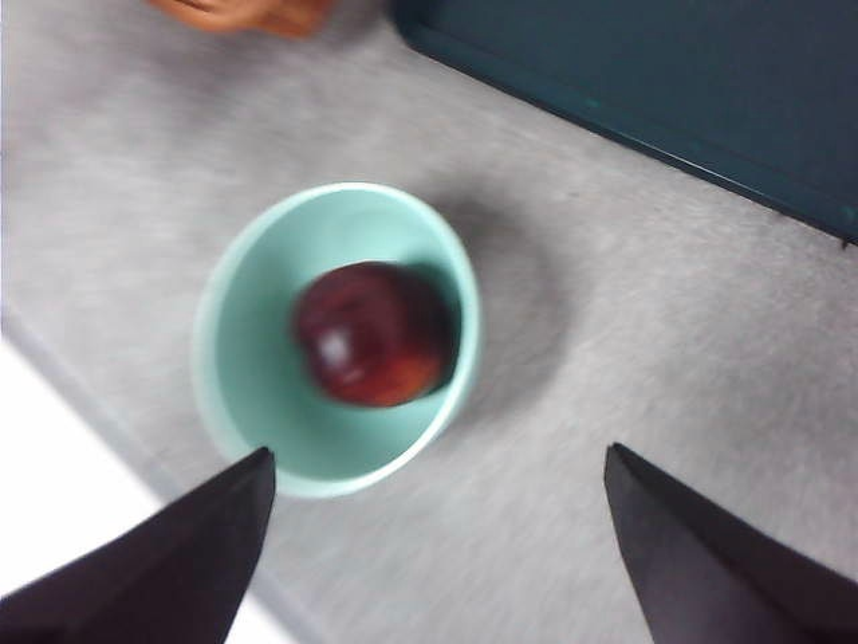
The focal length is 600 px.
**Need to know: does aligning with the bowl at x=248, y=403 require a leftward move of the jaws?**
yep

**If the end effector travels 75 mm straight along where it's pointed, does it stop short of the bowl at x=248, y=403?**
yep

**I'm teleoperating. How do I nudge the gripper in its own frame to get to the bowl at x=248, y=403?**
left 84 mm / down 57 mm / forward 129 mm

